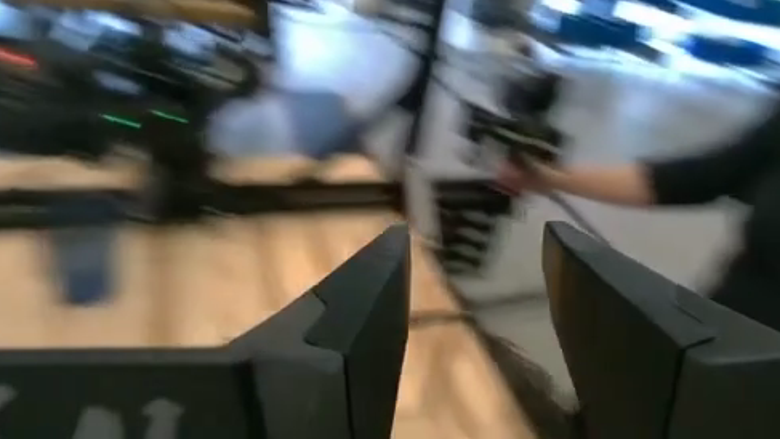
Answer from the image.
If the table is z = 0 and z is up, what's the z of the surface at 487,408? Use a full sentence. Relative to the table, the height of the surface at 487,408 is 0 millimetres.
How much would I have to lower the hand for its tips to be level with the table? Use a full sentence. To bring its tips level with the table, the hand must descend 455 millimetres.
